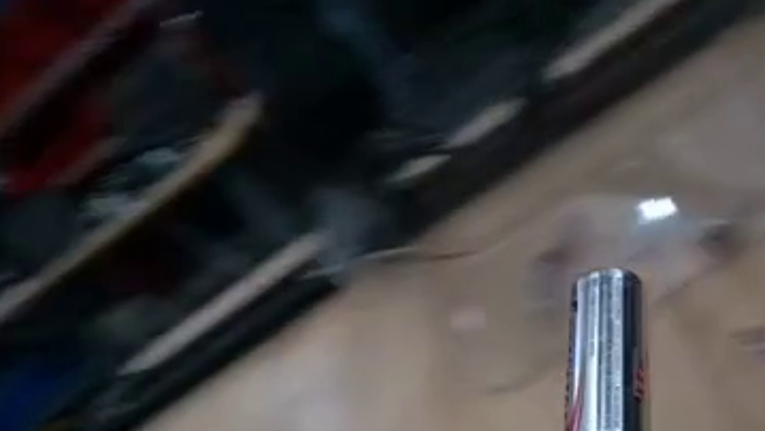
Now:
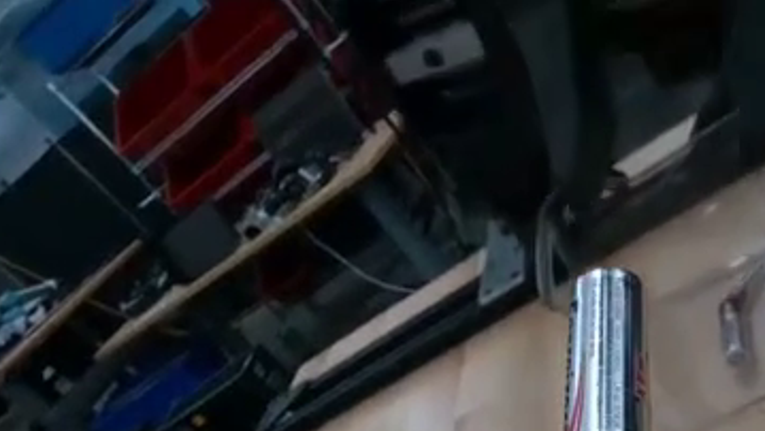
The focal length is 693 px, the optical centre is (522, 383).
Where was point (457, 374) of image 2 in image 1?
[290, 355]
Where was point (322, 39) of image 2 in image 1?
[163, 13]
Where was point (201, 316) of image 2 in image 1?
[51, 314]
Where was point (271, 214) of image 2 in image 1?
[127, 199]
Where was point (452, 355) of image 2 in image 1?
[289, 333]
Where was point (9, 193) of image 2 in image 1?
out of view
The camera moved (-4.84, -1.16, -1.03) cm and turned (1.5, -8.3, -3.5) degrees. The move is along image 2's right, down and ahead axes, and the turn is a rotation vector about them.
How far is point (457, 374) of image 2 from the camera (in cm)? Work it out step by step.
In image 1: (290, 355)
Lens distortion: small
With the camera's turn undone = (290, 355) rotated by (-1.5, 8.3, 3.5) degrees = (399, 363)
Disparity in x = 399 − 457 = -58 px
Pixels from centre = 399 − 522 = -123 px
Depth = (focal length × move right − pixels from centre × move ahead) ÷ disparity = (693 × (-4.84) − (-123) × (-1.03)) ÷ (-58) = (-3354.12 − 126.69) ÷ (-58) = -3480.81 ÷ (-58) = 60.0 cm
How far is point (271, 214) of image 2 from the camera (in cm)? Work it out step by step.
In image 1: (127, 199)
Lens distortion: small
With the camera's turn undone = (127, 199) rotated by (-1.5, 8.3, 3.5) degrees = (263, 211)
Disparity in x = 263 − 271 = -8 px, too small to triangulate
Estimated depth ≈ 257.7 cm
